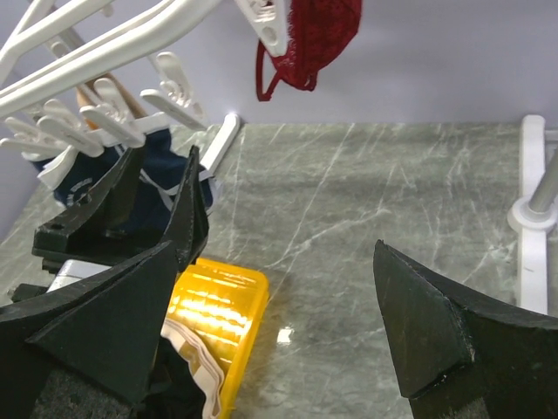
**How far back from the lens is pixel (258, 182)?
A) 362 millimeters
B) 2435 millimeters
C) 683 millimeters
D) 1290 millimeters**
C) 683 millimeters

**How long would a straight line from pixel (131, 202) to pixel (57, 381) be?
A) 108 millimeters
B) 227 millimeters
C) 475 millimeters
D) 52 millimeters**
B) 227 millimeters

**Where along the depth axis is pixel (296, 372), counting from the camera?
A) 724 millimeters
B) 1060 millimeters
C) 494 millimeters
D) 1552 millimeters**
C) 494 millimeters

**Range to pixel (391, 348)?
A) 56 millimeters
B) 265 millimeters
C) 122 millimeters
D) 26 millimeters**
C) 122 millimeters

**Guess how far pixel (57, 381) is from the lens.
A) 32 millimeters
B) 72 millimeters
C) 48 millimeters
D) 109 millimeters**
B) 72 millimeters

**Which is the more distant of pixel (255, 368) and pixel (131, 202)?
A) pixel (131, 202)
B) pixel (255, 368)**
B) pixel (255, 368)

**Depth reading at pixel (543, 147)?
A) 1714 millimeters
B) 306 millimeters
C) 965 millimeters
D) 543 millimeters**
D) 543 millimeters

